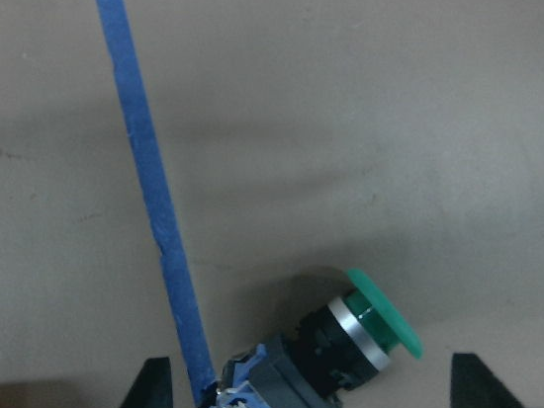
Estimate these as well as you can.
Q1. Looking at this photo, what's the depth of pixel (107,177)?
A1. About 17.6 cm from the camera.

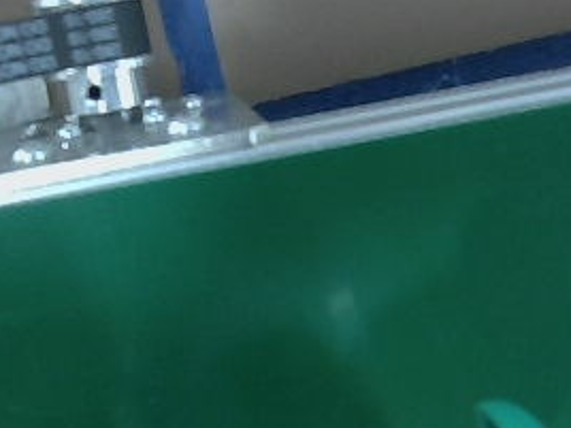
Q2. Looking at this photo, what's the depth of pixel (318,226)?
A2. About 15.5 cm from the camera.

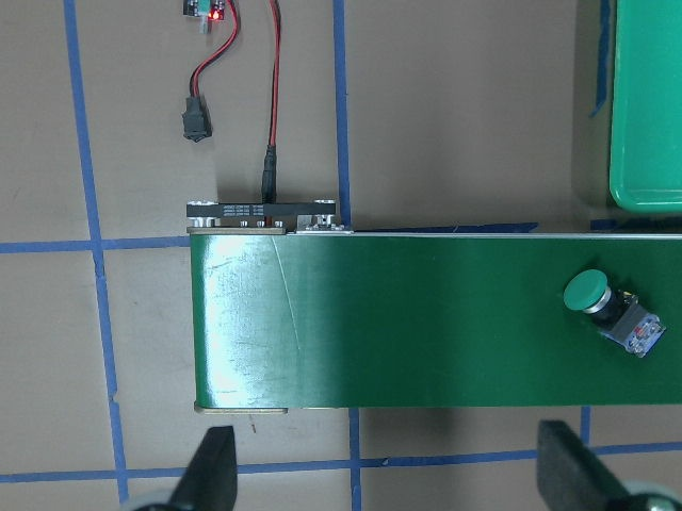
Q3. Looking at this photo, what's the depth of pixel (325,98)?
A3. About 45.9 cm from the camera.

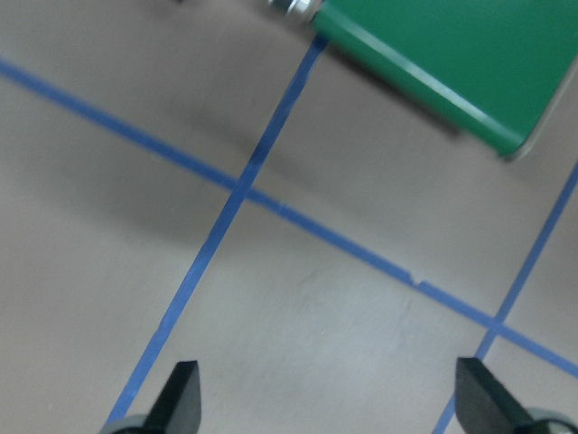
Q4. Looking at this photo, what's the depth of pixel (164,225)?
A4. About 29.8 cm from the camera.

